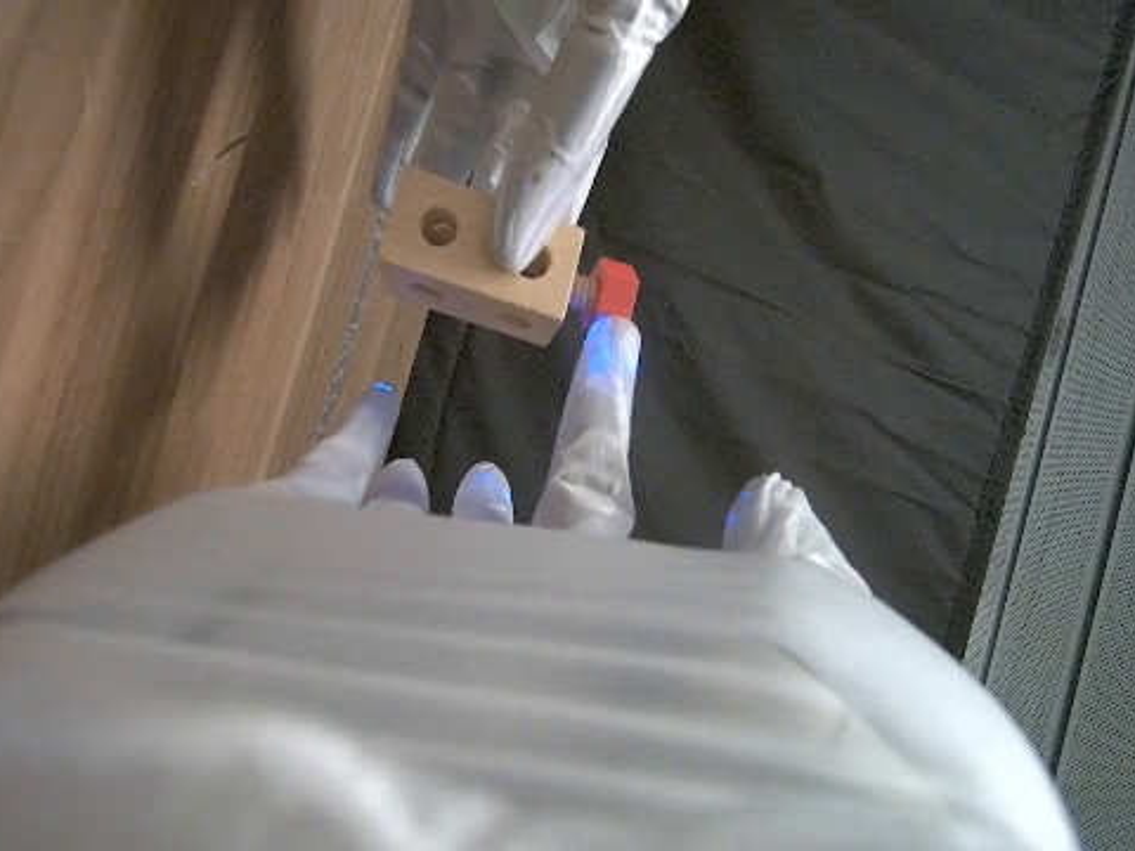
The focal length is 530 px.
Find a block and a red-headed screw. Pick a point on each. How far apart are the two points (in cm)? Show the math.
Block: pixel (483, 268), depth: about 14.2 cm
Red-headed screw: pixel (618, 289), depth: about 15.3 cm
Difference in the image plane: about 3.9 cm
Depth difference = 15.3 - 14.2 = 1.1 cm
Total distance = sqrt(difference in the image plane^2 + depth difference^2) = sqrt(3.9^2 + 1.1^2) = 4.1 cm
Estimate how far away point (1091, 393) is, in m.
1.169
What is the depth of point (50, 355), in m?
0.151
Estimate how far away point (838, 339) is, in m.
0.702
